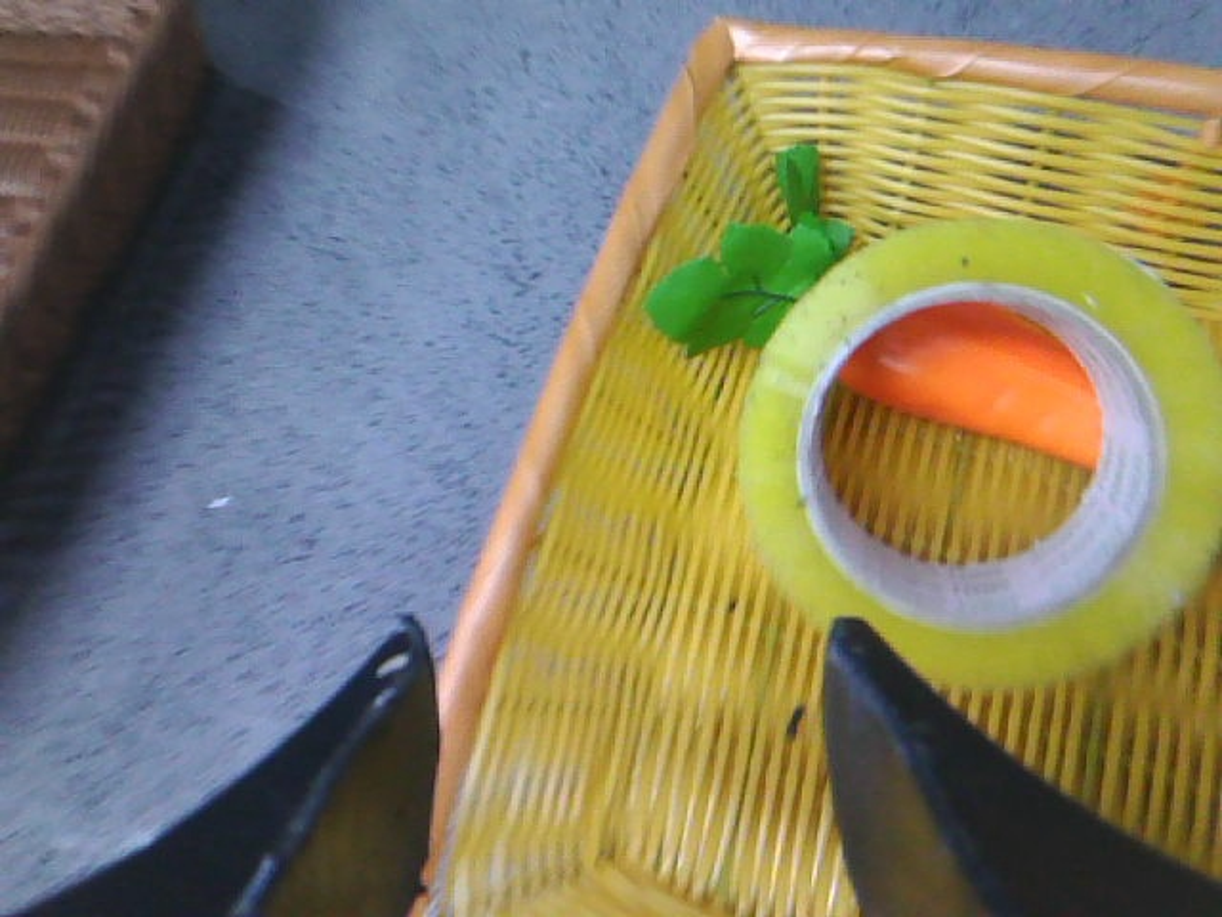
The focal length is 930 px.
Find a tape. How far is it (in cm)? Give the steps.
Pixel: (1045, 612)
Endpoints: (980, 220), (980, 684)
Apparent span = 684 - 220 = 464 px
Actual span ~ 11.3 cm
Distance from the camera = focal length * actual span / apparent span = 930 * 11.3 / 464 = 22.6 cm
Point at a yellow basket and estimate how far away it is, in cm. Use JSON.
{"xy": [634, 768], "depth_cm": 27.1}
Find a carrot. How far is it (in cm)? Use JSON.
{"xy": [978, 367], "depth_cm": 26.6}
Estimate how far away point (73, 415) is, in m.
0.366
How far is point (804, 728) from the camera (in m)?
0.272
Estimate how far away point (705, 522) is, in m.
0.298
